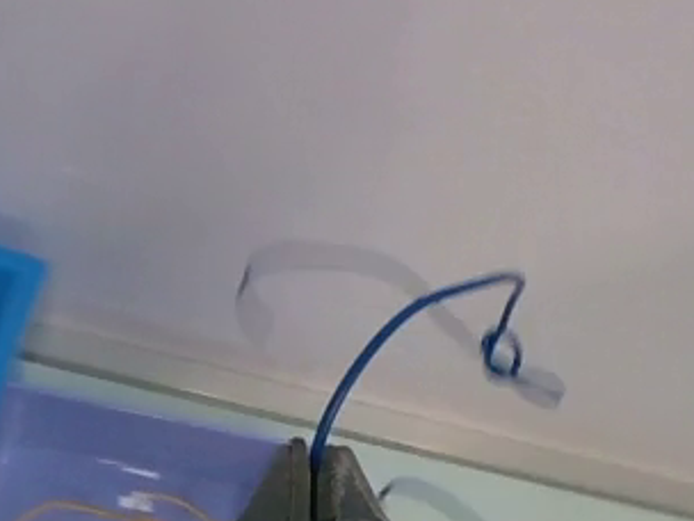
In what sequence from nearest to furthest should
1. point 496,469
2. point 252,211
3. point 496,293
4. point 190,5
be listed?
point 190,5 → point 252,211 → point 496,293 → point 496,469

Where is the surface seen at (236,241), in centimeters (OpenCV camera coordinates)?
(-5.7, -0.9, 45.7)

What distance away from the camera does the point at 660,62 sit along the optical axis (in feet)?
1.134

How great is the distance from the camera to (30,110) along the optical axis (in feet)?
1.310

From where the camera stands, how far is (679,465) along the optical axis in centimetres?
59.9

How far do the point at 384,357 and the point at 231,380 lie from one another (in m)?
0.099

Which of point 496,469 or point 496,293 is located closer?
point 496,293

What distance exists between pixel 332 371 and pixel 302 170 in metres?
0.178

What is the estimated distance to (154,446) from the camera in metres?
0.476

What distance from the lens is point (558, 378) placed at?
52.8 cm

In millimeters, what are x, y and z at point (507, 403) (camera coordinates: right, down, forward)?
(101, 90, 558)

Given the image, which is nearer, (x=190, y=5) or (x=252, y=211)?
(x=190, y=5)

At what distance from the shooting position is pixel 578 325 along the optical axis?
0.483 metres

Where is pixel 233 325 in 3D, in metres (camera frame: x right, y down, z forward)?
(-0.067, 0.039, 0.522)

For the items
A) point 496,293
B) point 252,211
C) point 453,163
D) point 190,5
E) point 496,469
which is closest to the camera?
point 190,5

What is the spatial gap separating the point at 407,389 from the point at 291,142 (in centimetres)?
21.8

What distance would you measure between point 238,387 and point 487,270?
0.186m

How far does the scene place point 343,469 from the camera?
0.128 metres

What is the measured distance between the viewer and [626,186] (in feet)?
1.306

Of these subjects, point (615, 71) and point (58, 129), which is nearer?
point (615, 71)

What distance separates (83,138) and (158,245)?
7.8 cm

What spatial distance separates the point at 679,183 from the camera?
39.3 centimetres

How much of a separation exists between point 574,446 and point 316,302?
0.222 metres
